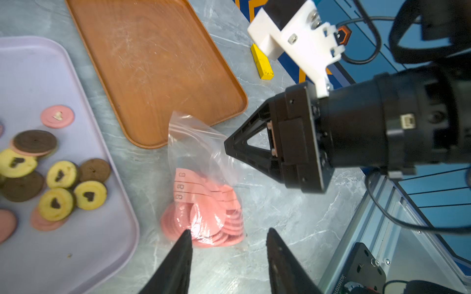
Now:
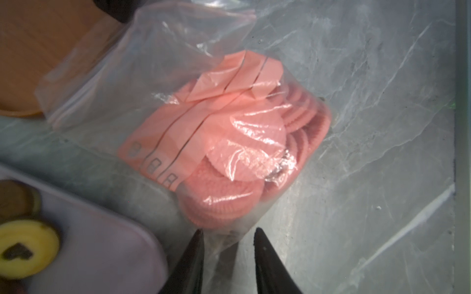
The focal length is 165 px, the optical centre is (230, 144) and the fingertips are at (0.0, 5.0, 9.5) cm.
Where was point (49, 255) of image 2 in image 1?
[97, 204]
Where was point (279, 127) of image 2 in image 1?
[218, 226]
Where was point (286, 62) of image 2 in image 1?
[248, 196]
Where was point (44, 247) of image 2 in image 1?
[98, 200]
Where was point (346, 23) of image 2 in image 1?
[287, 199]
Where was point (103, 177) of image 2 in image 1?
[137, 187]
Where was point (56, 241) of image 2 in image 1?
[104, 200]
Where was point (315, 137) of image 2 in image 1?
[228, 241]
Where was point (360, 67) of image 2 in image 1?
[281, 225]
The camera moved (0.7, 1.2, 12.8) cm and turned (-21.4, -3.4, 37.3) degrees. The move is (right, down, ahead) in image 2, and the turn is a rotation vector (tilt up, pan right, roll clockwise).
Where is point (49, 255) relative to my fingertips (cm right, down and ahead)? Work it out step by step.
In image 1: (97, 204)
Lens distortion: small
Corrected for the turn = (97, 204) rotated by (21.4, 3.4, -37.3) degrees = (162, 196)
Shift in x = 162 - 49 = 113 px
Pixels from centre = 162 - 230 = -68 px
Depth = (focal length * move right - pixels from centre * move ahead) / shift = (165 * 0.7 - (-68) * 12.8) / 113 = (115.5 - (-870.4)) / 113 = 985.9 / 113 = 8.7 cm
Right of the camera: about -9.6 cm
Down from the camera: about 5.5 cm
Offset = (right, down, depth) - fingertips = (-9.6, 5.5, 8.7) - (0.0, 5.0, 9.5) = (-9.6, 0.5, -0.8) cm
Is that point where the fingertips would close? no
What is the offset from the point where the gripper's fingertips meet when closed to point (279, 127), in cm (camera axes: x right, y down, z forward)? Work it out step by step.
In image 1: (218, 226)
Lens distortion: small, but non-square pixels can throw off triangulation
Depth: about 8.2 cm
Right of the camera = (x - centre x) * depth / focal length = (279 - 230) * 8.2 / 165 = 2.4 cm
Down from the camera = (y - centre y) * depth / focal length = (127 - 144) * 8.2 / 165 = -0.8 cm
Offset = (right, down, depth) - fingertips = (2.4, -0.8, 8.2) - (0.0, 5.0, 9.5) = (2.4, -5.8, -1.3) cm
Is that point where the fingertips would close? no
